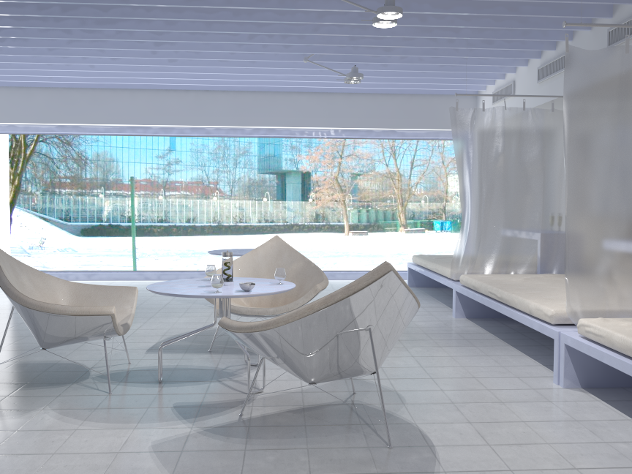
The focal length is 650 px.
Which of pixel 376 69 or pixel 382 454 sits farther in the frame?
pixel 376 69

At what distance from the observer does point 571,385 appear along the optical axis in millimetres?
3503

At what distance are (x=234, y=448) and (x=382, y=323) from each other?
2.60 ft

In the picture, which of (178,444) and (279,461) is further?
(178,444)

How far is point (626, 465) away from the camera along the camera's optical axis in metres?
2.45

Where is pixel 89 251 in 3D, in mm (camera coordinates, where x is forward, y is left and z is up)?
(10098, 3495, -231)

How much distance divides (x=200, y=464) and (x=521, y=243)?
4.11 meters

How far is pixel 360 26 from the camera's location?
18.3ft

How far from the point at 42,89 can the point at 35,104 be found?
21cm

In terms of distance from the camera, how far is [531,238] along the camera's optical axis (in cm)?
576

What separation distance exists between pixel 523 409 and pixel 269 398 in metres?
1.26

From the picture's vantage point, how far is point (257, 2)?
15.9ft

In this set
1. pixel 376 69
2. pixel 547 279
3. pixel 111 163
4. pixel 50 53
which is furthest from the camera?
pixel 111 163

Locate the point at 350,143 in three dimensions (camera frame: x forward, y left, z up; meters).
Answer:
(10.22, -0.54, 1.48)

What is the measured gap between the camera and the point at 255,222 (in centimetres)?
1020

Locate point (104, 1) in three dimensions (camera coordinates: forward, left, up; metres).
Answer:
(4.78, 1.55, 1.72)

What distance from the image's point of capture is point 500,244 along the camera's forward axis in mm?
5722

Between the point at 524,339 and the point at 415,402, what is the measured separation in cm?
187

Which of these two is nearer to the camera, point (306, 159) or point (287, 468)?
point (287, 468)

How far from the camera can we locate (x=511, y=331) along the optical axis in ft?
16.7

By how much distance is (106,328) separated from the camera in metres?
3.37

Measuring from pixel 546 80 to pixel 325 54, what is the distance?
2197mm

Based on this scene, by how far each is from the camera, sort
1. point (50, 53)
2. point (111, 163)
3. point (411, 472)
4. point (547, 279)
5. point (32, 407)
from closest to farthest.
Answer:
point (411, 472)
point (32, 407)
point (547, 279)
point (50, 53)
point (111, 163)
